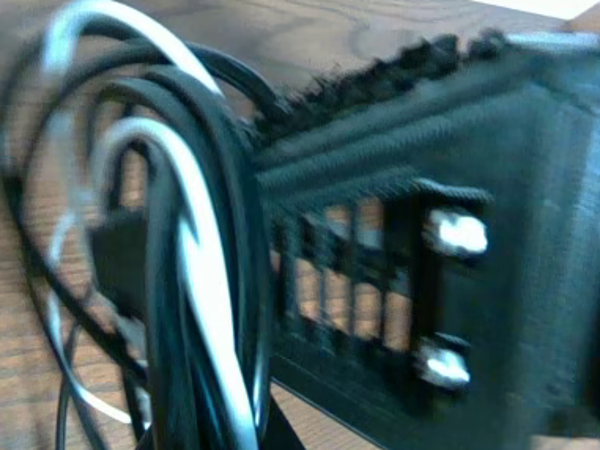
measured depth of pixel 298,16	0.49 m
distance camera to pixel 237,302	0.08 m
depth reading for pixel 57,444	0.25 m
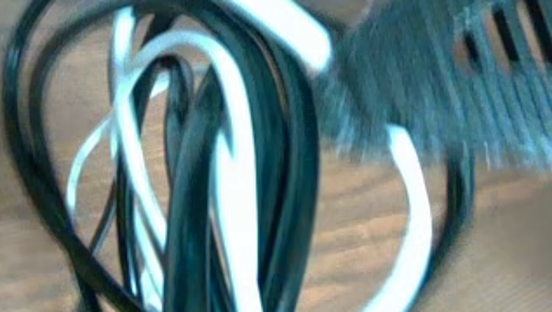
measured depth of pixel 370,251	0.36 m
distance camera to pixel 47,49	0.32 m
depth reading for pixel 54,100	0.31 m
